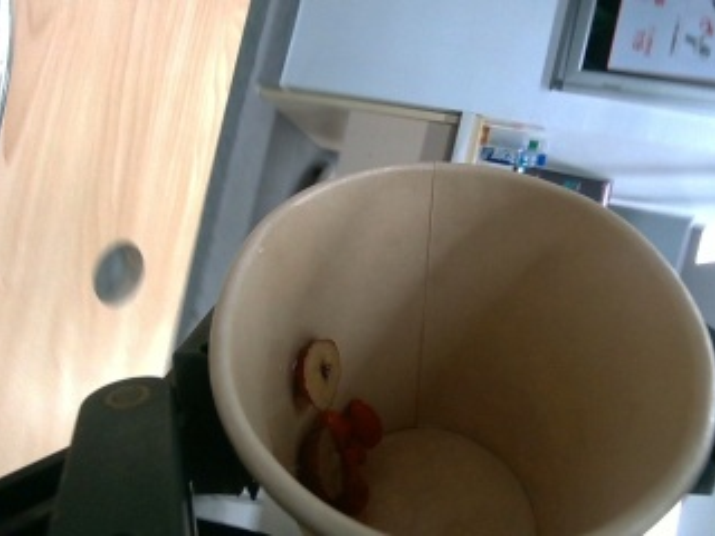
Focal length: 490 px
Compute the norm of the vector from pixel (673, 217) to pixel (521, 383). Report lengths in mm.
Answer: Approx. 2150 mm
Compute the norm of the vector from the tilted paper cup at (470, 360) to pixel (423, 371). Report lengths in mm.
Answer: Approx. 15 mm
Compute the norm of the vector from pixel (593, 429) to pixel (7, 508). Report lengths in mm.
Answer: Approx. 92 mm
